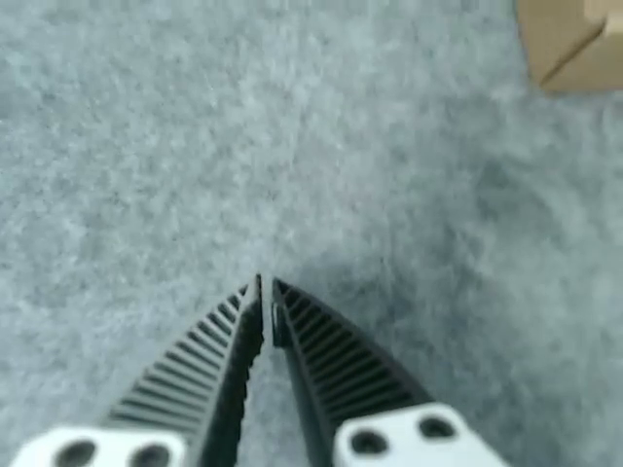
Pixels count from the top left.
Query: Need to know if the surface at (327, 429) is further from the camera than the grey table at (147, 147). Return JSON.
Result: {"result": false}
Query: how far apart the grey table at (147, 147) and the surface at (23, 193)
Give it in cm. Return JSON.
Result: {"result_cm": 4}
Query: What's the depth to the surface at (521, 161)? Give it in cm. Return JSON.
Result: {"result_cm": 15}
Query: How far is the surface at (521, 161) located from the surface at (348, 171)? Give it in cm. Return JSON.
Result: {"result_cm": 6}
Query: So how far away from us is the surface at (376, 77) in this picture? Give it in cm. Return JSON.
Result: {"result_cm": 16}
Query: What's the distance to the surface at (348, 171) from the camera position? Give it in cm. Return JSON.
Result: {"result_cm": 15}
